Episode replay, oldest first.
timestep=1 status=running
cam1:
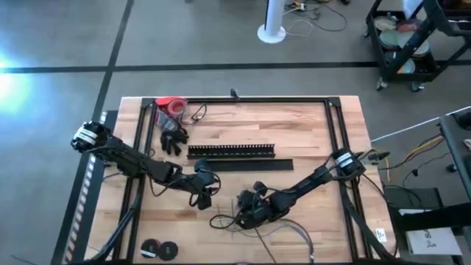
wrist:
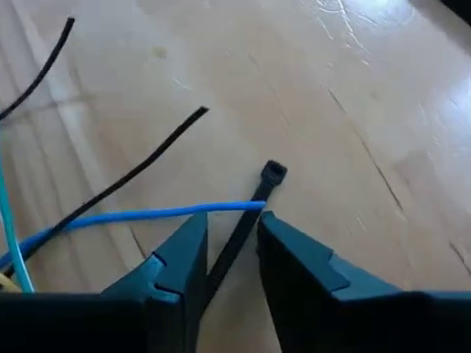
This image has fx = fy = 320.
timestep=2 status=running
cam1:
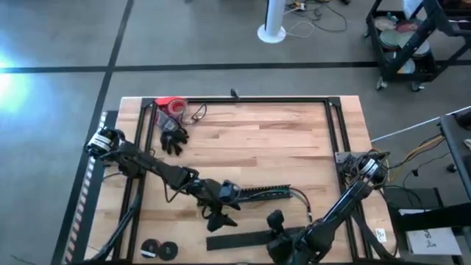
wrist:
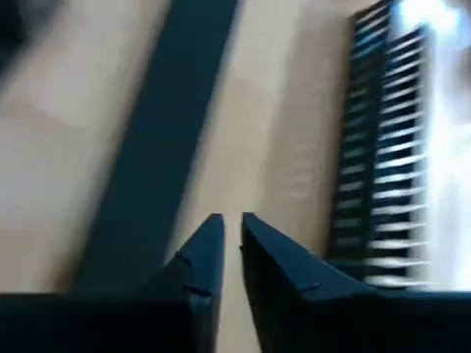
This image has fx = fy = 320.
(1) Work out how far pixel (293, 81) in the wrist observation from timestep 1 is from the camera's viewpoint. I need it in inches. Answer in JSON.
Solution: {"value_in": 4.4}
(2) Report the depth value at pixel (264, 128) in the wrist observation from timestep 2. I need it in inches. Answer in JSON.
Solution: {"value_in": 9.1}
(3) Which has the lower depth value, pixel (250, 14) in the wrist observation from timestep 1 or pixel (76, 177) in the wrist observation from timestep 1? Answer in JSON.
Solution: {"value": "pixel (76, 177) in the wrist observation from timestep 1"}
